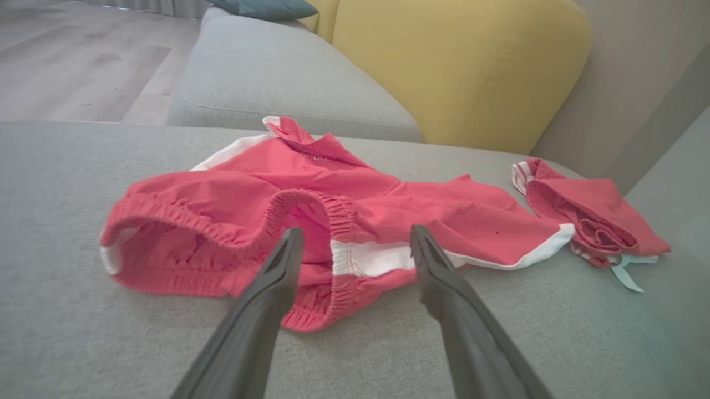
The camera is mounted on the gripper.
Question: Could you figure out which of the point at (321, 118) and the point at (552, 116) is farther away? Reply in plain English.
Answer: That would be the point at (552, 116).

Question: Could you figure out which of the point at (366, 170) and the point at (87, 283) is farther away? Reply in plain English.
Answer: That would be the point at (366, 170).

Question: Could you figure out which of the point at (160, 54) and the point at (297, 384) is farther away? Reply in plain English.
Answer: That would be the point at (160, 54).

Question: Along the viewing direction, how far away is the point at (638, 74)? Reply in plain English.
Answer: Depth: 55.2 cm.

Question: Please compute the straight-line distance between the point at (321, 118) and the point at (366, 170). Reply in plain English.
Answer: About 33.8 cm, straight-line.

